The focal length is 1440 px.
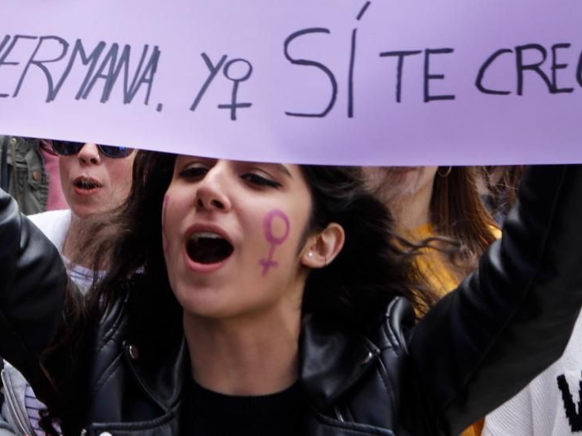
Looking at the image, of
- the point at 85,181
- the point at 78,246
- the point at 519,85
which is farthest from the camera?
the point at 85,181

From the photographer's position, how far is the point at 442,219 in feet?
11.6

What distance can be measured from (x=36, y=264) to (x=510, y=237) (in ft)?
2.57

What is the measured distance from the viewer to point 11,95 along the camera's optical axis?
2.13m

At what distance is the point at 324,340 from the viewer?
249 cm

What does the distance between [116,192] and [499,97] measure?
176 centimetres

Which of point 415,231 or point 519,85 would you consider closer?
point 519,85

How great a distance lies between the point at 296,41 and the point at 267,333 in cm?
61

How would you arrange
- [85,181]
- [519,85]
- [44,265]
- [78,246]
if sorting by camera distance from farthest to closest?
[85,181]
[78,246]
[44,265]
[519,85]

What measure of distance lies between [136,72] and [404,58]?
39 centimetres

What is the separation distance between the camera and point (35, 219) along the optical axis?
3.56m

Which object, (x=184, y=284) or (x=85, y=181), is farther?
(x=85, y=181)

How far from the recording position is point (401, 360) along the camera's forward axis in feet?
7.94

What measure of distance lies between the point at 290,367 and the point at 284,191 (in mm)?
306

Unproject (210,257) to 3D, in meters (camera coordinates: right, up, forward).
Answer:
(-0.14, -0.07, 2.44)

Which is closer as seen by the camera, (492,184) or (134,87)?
(134,87)

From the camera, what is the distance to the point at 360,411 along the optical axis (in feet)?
7.79

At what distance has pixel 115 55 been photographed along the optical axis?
211cm

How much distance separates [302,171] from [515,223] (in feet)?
1.56

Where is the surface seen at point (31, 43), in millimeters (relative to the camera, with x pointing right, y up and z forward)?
(-388, 262, 2141)

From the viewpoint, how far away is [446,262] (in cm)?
318

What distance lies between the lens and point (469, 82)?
6.66 feet

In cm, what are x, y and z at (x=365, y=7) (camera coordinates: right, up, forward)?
(11, 30, 206)
